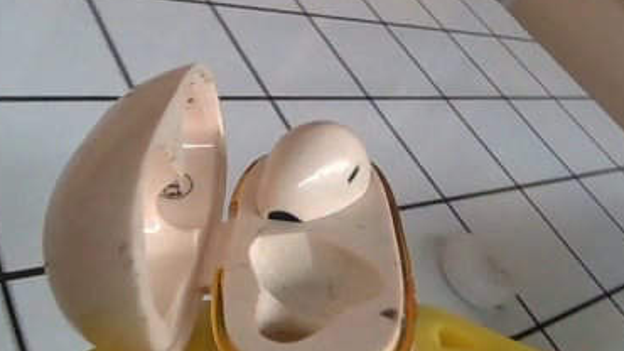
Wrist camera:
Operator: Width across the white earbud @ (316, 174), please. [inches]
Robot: 0.6 inches
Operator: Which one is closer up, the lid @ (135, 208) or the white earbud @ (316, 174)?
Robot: the lid
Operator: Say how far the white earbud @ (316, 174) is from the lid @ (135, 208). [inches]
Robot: 1.2 inches
